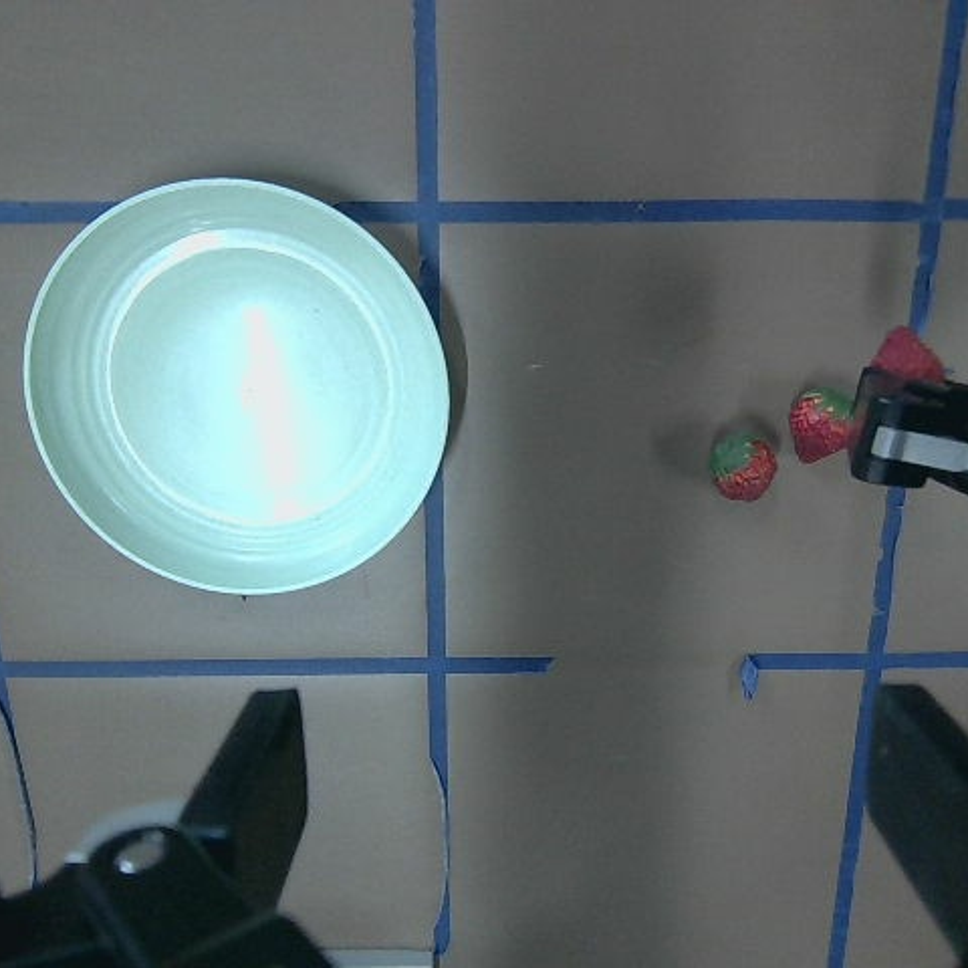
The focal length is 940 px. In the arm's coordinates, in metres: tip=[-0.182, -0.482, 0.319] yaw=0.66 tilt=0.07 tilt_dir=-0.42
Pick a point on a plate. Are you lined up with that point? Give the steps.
Plate: at (238, 404)
Where the gripper would land: (531, 387)
Offset right in the image ~ -0.143 m
Offset up in the image ~ -0.004 m
Image right, in the arm's axes = (cos(yaw), sin(yaw)) = (cos(0.66), sin(0.66)) = (0.790, 0.613)
Image up, in the arm's axes = (-sin(yaw), cos(yaw)) = (-0.613, 0.790)
Move = offset right * image right + offset up * image up = -0.143 * (0.790, 0.613) + (-0.004) * (-0.613, 0.790) = (-0.111, -0.091) m
Goal = tip + move = (-0.182, -0.482) + (-0.111, -0.091) = (-0.293, -0.573) m
Length of the move = sqrt((-0.111)**2 + (-0.091)**2) = 0.144 m
Lined up (within 0.02 m)? 0.144 >= 0.02, so no
